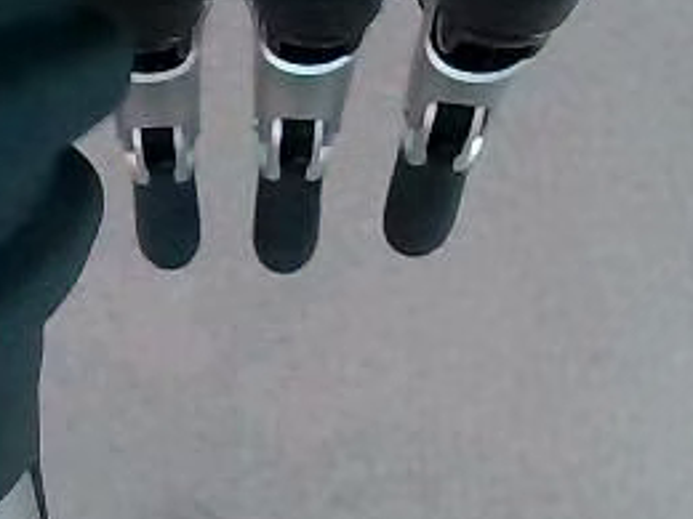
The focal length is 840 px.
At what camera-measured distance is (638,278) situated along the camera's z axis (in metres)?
0.677

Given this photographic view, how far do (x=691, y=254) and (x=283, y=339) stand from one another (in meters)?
0.312

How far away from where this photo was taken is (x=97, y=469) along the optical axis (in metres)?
0.547

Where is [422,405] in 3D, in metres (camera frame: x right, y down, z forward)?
(0.055, 0.104, 0.605)

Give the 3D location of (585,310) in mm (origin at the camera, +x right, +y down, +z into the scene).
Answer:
(172, 41, 659)

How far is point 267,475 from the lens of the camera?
0.564 m

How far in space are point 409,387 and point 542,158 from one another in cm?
21.9

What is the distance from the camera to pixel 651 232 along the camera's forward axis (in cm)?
69.6

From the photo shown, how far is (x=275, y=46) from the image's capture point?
0.160 metres

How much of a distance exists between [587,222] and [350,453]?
0.259m

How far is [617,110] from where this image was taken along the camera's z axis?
29.28 inches

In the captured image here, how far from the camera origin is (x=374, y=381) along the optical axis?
23.94 inches

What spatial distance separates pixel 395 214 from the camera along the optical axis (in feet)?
0.678

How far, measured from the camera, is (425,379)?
615mm

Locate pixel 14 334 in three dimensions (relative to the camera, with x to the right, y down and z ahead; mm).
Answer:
(-37, 8, 91)
